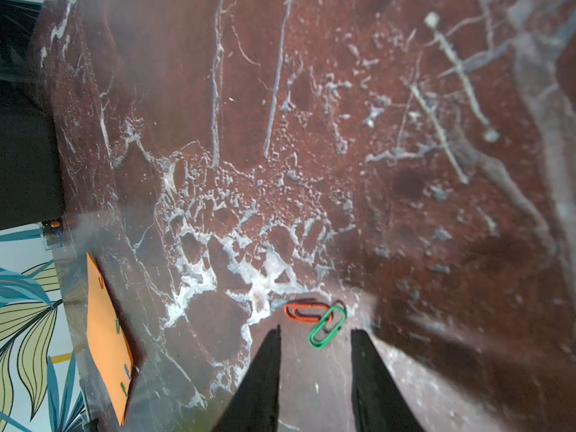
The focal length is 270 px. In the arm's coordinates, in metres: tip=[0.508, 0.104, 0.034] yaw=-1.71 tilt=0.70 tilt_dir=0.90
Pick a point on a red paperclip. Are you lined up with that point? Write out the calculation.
Red paperclip: pixel (302, 311)
Where the gripper would land if lowered vertically: (340, 319)
Gap right in the picture ≈ -0.021 m
Gap up in the picture ≈ -0.004 m
Picture right, in the arm's axes = (cos(yaw), sin(yaw)) = (cos(-1.71), sin(-1.71)) = (-0.139, -0.990)
Picture up, in the arm's axes = (-sin(yaw), cos(yaw)) = (0.990, -0.139)
Move = gap right · picture right + gap up · picture up = -0.021 · (-0.139, -0.990) + (-0.004) · (0.990, -0.139) = (-0.001, 0.021) m
New position = tip + move = (0.508, 0.104) + (-0.001, 0.021) = (0.507, 0.125) m
Length of the move = √((-0.001)² + 0.021²) = 0.021 m
Lined up (within 0.02 m)? 0.021 ≥ 0.02, so no
